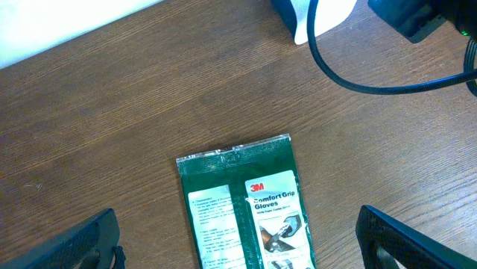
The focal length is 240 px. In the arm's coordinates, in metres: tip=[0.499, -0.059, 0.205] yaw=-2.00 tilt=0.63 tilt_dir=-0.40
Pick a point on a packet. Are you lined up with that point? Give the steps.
Packet: pixel (247, 215)
Going straight down, the gripper lands at: (241, 191)
Error right in the image: about 0.008 m
Error up in the image: about -0.027 m
Image right, in the arm's axes = (cos(yaw), sin(yaw)) = (cos(-2.00), sin(-2.00)) = (-0.416, -0.909)
Image up, in the arm's axes = (-sin(yaw), cos(yaw)) = (0.909, -0.416)
Move = error right * image right + error up * image up = 0.008 * (-0.416, -0.909) + (-0.027) * (0.909, -0.416) = (-0.028, 0.004) m
Goal = tip + move = (0.499, -0.059) + (-0.028, 0.004) = (0.471, -0.055) m
Length of the move = sqrt((-0.028)^2 + 0.004^2) = 0.028 m
Lined up (within 0.02 m)? 0.028 >= 0.02, so no
